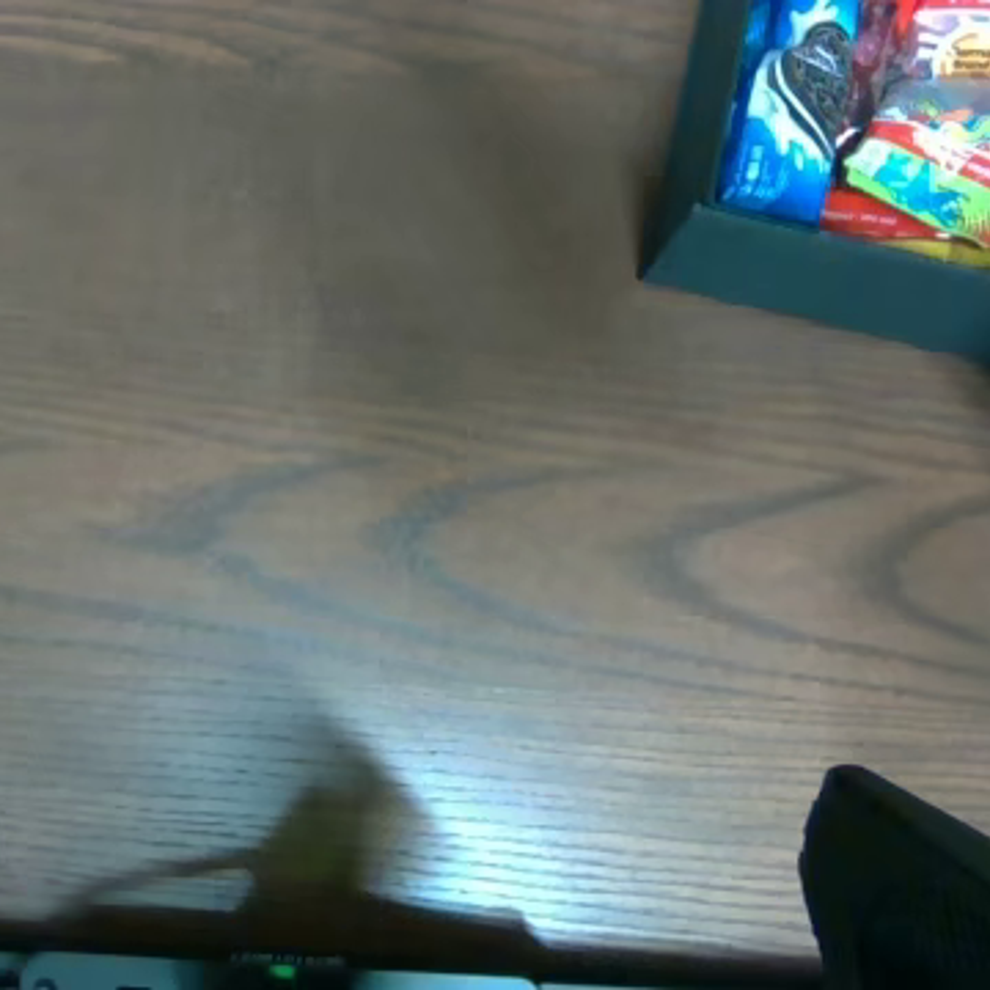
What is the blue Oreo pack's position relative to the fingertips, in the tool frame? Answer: right by 14.4 cm, then up by 6.1 cm, then forward by 27.4 cm
